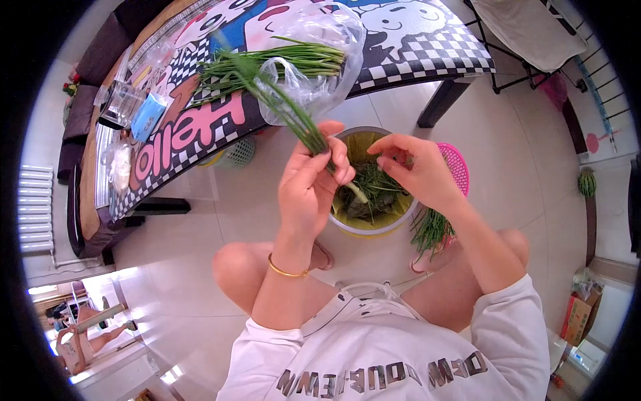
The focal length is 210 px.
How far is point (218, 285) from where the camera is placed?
0.999 feet

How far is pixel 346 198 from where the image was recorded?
25.05 inches

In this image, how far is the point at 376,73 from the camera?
1.036 ft

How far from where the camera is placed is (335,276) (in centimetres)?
75.0

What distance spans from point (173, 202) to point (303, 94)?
0.947 meters

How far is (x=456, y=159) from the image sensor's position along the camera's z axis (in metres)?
0.671

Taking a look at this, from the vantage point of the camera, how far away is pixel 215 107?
357 millimetres

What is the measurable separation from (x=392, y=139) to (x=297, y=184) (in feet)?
0.457

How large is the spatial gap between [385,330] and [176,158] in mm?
560

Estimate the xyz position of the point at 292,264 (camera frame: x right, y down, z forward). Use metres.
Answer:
(-0.050, 0.075, 0.256)

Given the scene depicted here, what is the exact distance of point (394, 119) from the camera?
1.253m

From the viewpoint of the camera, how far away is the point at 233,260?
0.310m

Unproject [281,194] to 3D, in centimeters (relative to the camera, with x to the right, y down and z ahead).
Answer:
(-5.4, -1.3, 22.1)

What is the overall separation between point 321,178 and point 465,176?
671 millimetres

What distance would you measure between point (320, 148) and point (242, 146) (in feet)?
1.929

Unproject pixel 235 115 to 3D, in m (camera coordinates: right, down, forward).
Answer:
(-0.190, -0.181, 0.350)

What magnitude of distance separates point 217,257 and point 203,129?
0.269 metres

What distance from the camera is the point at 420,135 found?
29.86 inches
